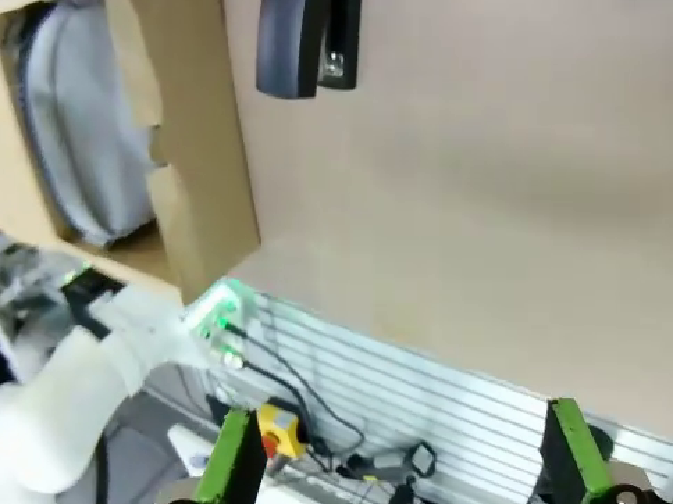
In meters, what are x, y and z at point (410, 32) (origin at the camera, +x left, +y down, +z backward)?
(-0.037, -0.116, -0.247)

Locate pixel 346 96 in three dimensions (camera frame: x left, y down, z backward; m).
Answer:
(-0.005, -0.092, -0.289)

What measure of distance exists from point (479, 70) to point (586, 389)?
0.218 metres

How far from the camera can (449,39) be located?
0.779ft

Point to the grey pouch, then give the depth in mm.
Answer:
(74,115), 336 mm

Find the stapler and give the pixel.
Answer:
[306, 17]

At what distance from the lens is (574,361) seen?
11.73 inches

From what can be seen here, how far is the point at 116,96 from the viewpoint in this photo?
35.4 cm

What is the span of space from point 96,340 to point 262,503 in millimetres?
518

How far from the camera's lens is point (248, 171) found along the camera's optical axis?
367 millimetres

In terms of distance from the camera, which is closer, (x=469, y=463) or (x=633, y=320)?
(x=633, y=320)

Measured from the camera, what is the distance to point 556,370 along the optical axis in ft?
1.014

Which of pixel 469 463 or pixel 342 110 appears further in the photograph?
pixel 469 463

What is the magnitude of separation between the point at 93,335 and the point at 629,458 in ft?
2.200

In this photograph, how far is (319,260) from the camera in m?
0.376

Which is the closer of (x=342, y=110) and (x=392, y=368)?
(x=342, y=110)

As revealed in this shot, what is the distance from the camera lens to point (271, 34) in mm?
231

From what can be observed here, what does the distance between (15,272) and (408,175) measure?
7.408ft

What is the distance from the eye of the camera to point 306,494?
32.17 inches
